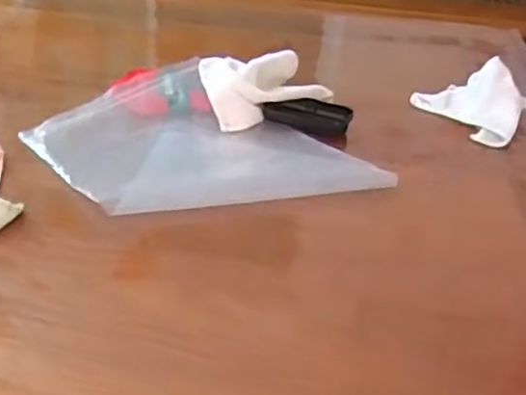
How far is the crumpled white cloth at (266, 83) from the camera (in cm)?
86.9
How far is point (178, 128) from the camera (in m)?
0.781
